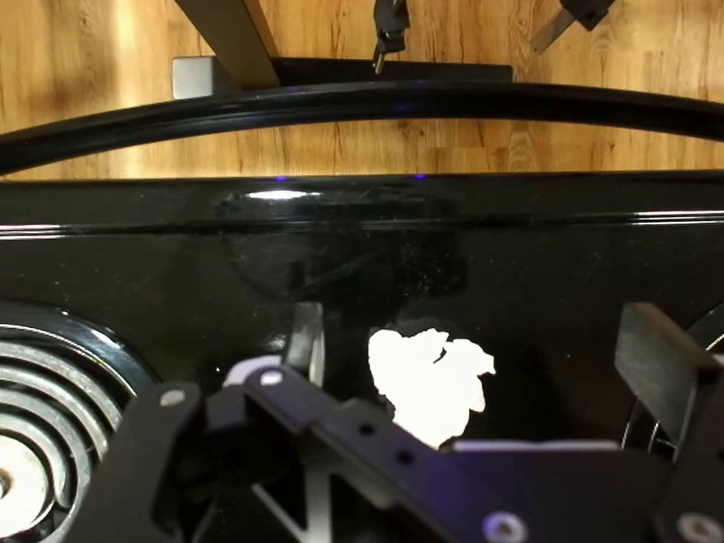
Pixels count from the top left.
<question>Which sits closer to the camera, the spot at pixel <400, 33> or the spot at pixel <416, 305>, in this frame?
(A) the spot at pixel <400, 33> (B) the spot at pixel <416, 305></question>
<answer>(B)</answer>
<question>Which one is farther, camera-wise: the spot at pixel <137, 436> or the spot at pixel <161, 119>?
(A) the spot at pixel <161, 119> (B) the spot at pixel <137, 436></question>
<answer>(A)</answer>
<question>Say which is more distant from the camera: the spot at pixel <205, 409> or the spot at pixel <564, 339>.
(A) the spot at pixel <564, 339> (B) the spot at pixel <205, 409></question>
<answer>(A)</answer>
